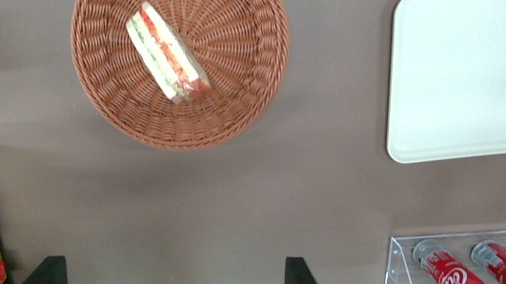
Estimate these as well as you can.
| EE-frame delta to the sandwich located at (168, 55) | 34 mm to the left, then 111 mm up, then 317 mm forward |
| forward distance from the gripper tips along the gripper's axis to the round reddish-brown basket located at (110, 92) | 394 mm |
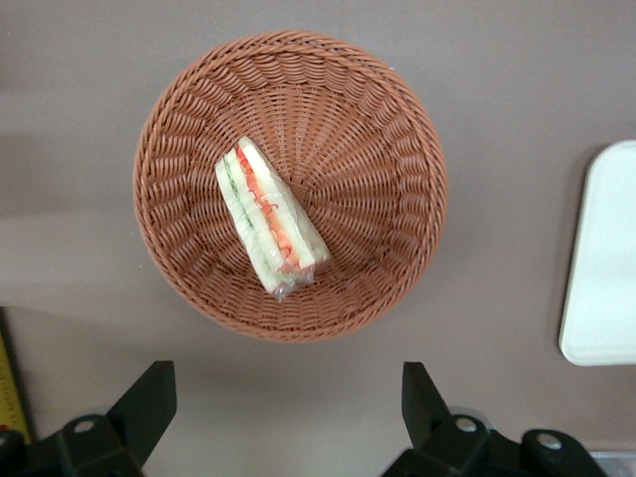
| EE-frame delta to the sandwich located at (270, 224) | 28 mm to the left, then 42 mm up, then 165 mm forward |
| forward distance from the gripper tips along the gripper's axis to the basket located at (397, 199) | 252 mm |
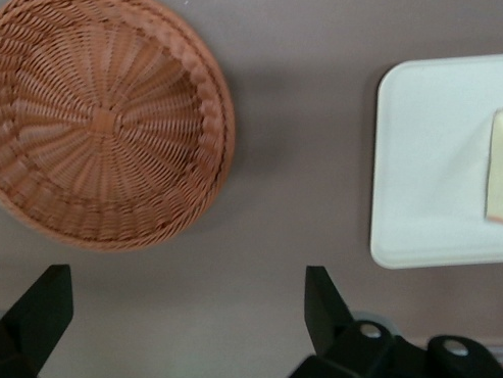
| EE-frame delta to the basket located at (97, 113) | 127 mm to the left, then 38 mm up, then 297 mm forward |
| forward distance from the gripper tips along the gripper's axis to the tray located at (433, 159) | 311 mm |
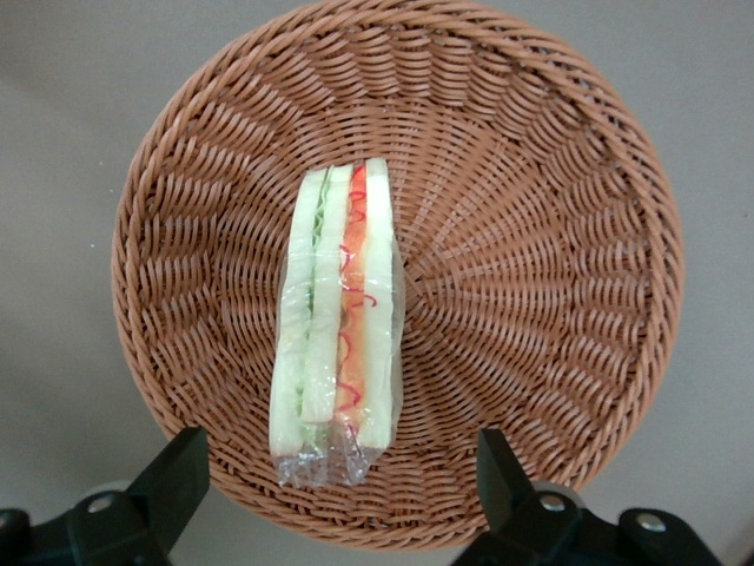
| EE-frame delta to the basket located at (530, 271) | 100 mm to the right, then 45 mm up, then 110 mm forward |
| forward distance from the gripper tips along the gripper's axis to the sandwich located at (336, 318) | 35 mm |
